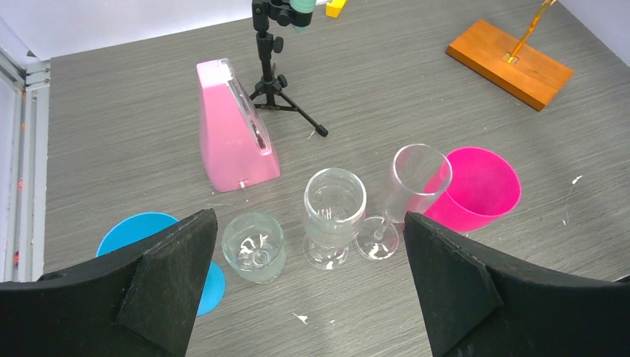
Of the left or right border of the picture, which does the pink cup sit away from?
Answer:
left
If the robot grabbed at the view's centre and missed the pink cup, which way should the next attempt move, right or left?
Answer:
right
